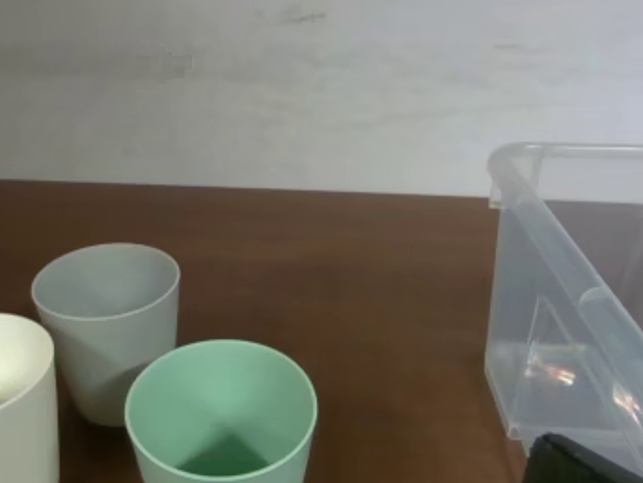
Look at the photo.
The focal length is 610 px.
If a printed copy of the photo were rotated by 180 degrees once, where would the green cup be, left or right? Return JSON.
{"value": "right"}
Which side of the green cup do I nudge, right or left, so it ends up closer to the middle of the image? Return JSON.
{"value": "left"}
